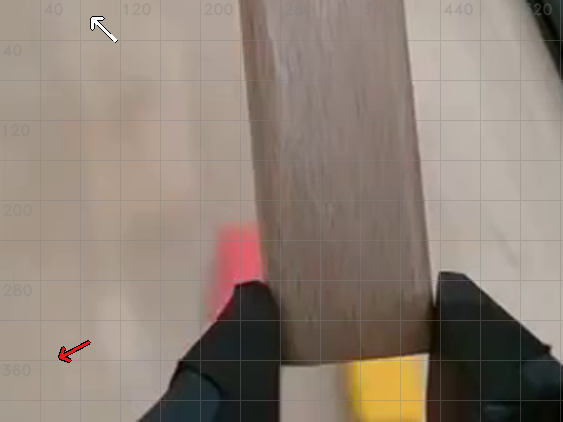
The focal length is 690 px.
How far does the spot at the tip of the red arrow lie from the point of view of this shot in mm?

253

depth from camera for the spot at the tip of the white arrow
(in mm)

324

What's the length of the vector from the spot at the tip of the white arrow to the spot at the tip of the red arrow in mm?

164

